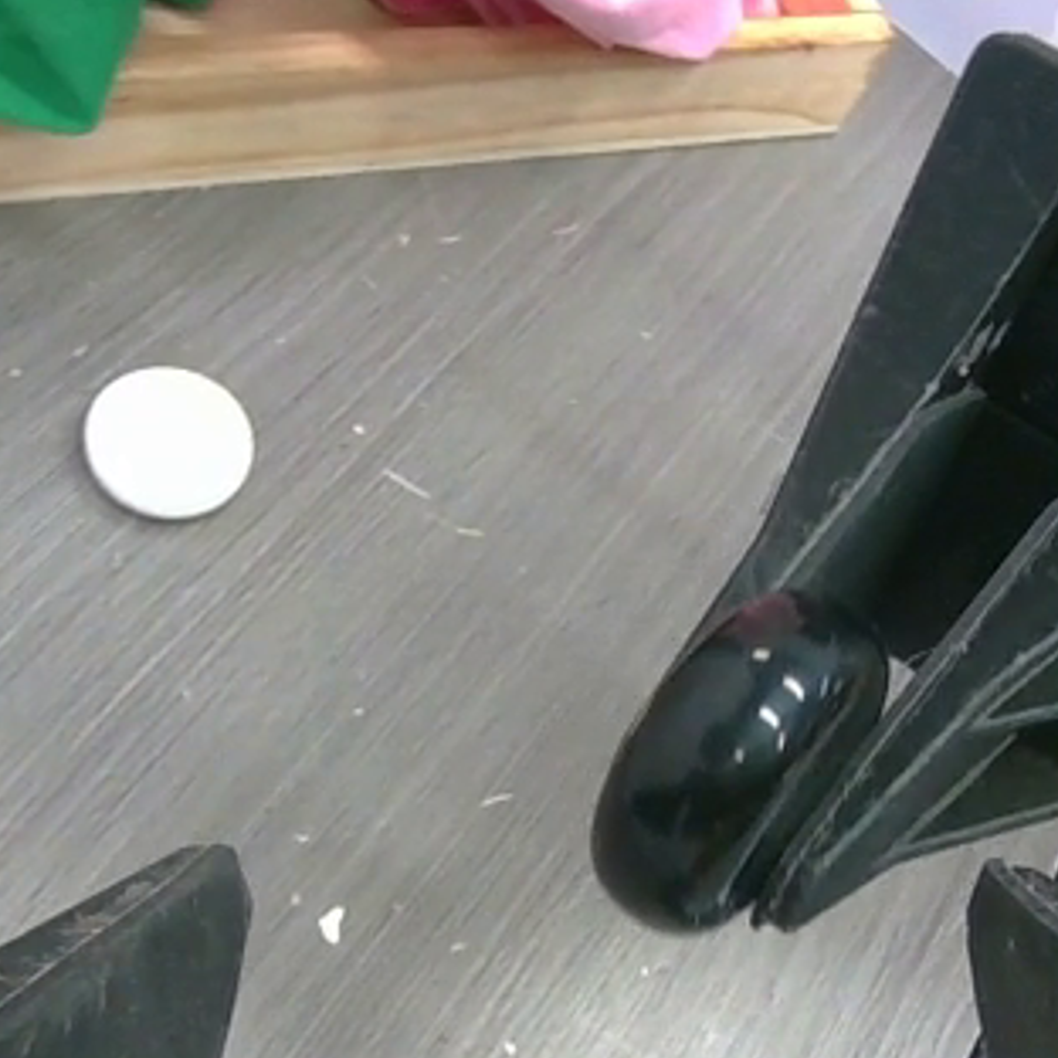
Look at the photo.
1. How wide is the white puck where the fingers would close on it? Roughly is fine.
49 mm
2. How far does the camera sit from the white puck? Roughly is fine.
406 mm
